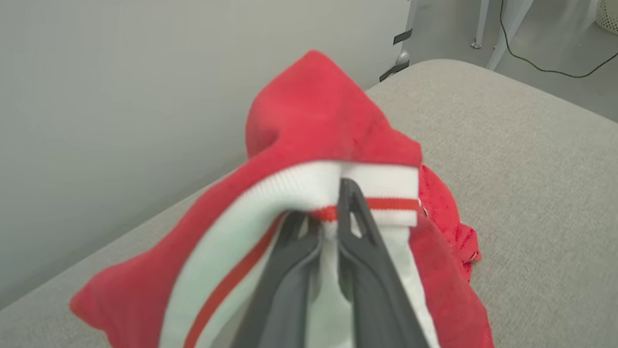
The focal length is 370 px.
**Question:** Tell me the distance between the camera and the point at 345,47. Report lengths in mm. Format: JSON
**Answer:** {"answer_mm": 683}

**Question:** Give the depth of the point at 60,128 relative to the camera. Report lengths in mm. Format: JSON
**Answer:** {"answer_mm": 431}

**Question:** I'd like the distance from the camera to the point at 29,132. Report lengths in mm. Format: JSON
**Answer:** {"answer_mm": 405}

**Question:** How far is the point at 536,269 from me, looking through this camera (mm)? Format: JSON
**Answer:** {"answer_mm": 323}

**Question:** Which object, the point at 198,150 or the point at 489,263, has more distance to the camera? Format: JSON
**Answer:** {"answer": "point at 198,150"}

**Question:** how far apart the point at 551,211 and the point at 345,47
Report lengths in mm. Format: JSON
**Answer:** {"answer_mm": 453}

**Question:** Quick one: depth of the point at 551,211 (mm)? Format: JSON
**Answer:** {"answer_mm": 376}

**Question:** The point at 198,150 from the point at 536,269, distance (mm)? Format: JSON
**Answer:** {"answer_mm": 481}

